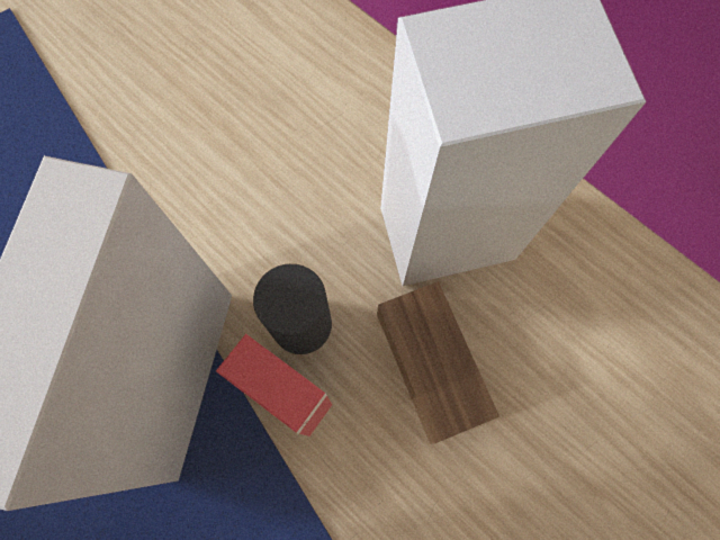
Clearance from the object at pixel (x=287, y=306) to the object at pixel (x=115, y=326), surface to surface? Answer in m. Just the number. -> 0.024
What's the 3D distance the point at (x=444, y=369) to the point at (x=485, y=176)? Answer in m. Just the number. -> 0.116
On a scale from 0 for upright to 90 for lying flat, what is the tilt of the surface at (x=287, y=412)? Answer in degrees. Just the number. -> 90
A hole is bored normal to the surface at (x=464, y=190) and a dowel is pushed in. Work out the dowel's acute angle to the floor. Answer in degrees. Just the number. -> 0
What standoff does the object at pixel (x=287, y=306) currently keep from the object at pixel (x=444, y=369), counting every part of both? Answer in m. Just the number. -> 0.025
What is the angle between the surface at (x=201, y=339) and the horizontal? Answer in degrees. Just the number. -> 90
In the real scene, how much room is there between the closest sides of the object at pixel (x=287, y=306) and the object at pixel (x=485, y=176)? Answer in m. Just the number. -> 0.043
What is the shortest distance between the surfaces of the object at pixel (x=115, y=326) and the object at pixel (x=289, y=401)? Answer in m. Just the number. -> 0.020
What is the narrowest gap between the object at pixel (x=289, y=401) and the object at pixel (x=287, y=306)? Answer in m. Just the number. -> 0.008
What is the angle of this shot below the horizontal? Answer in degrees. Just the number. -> 73
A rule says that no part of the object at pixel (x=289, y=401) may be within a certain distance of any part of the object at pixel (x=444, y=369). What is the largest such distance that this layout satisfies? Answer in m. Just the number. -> 0.040
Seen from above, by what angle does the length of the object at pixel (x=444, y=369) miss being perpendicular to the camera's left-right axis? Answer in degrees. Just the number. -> 22
